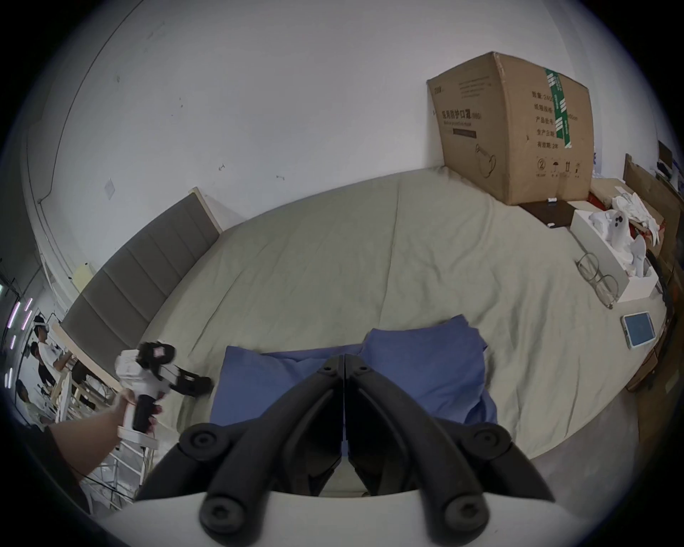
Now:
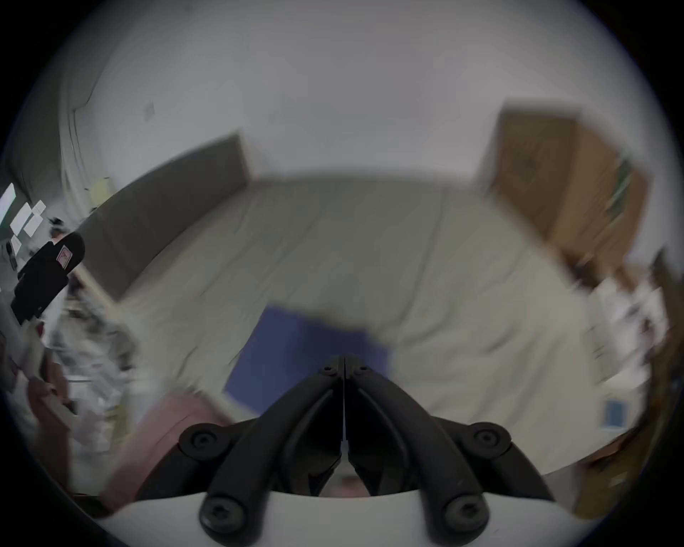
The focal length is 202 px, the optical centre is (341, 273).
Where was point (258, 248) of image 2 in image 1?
[236, 291]
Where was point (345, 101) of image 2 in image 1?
[284, 136]
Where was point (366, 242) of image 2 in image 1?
[328, 256]
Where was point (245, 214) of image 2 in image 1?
[219, 265]
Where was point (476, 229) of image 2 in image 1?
[430, 211]
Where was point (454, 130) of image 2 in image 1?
[390, 131]
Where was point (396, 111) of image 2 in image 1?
[333, 131]
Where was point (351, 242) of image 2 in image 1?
[315, 260]
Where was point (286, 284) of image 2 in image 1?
[265, 315]
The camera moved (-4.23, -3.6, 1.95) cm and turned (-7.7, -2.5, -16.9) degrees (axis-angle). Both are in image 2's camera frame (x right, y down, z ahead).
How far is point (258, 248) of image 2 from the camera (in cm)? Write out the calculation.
Match in image 1: (236, 291)
Lens distortion: too large to triangulate
Depth by eye ≈ 47.8 cm
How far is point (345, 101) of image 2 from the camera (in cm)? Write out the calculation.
Match in image 1: (284, 136)
Lens distortion: too large to triangulate
Depth by eye ≈ 79.2 cm
